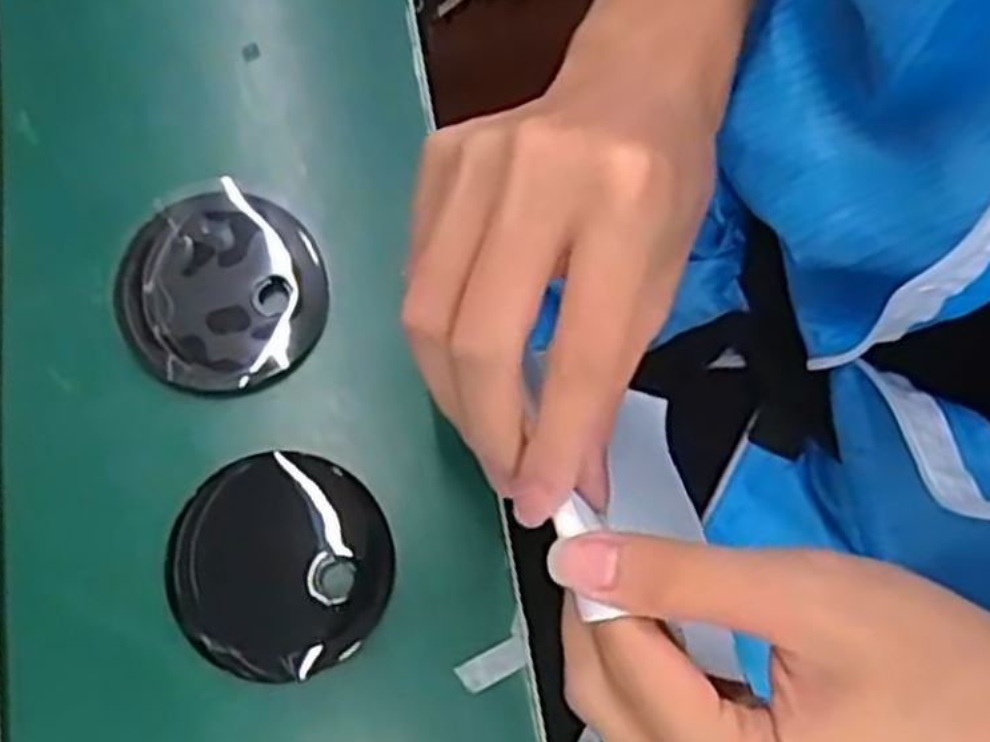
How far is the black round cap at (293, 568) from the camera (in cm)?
36.2
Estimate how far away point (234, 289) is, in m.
0.384
